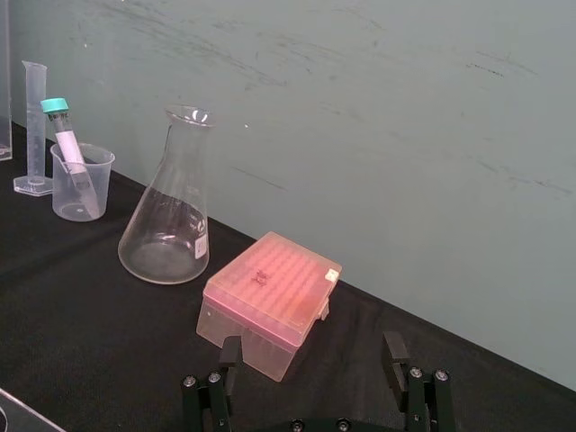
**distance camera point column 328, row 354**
319 mm

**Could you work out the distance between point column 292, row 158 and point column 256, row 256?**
383 mm

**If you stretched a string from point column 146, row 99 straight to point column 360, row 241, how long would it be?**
527 mm

